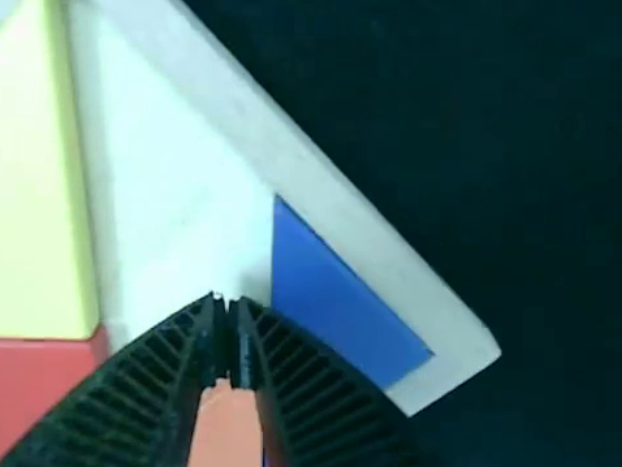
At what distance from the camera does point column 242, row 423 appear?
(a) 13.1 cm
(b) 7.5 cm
a

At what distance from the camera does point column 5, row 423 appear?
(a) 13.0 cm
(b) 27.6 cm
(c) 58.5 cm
a

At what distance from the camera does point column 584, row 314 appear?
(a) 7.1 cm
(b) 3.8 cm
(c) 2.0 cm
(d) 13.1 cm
d

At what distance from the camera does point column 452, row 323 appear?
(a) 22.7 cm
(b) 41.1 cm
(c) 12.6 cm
c

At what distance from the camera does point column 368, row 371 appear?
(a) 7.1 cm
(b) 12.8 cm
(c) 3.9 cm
b

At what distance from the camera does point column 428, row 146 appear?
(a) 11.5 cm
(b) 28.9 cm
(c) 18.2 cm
a

